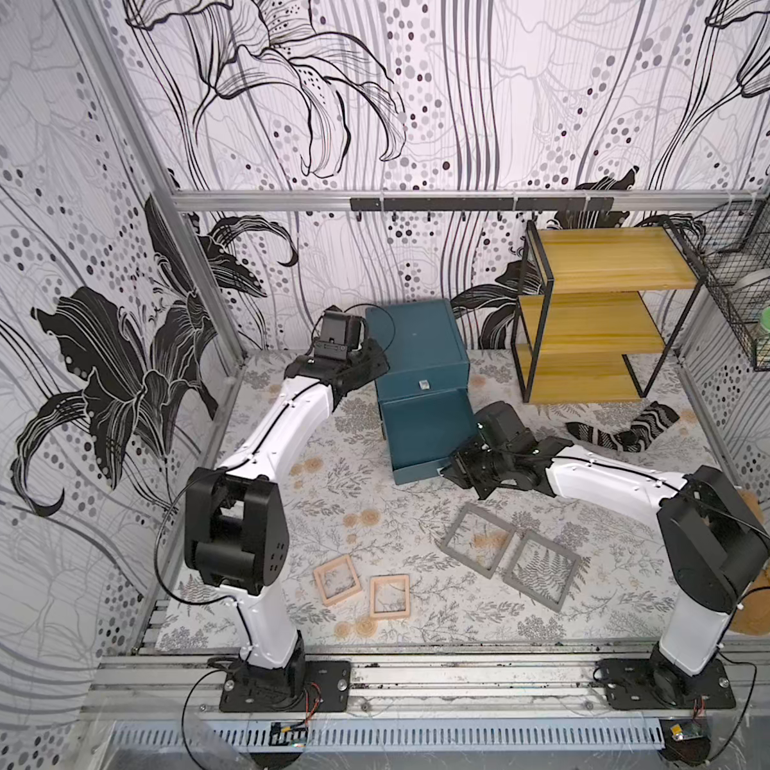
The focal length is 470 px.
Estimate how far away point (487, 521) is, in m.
0.939
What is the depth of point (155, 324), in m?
0.918
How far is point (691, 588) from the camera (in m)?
0.507
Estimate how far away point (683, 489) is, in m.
0.514
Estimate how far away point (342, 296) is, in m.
1.145
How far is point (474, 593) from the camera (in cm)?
85.1
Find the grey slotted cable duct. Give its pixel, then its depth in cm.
(622, 733), 71.2 cm
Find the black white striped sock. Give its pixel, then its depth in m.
(658, 416), 1.075 m
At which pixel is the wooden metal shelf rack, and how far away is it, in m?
(600, 312), 1.081 m
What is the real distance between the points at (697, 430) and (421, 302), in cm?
71.5
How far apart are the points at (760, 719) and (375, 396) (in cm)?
82.1
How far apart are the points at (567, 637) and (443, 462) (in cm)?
36.8
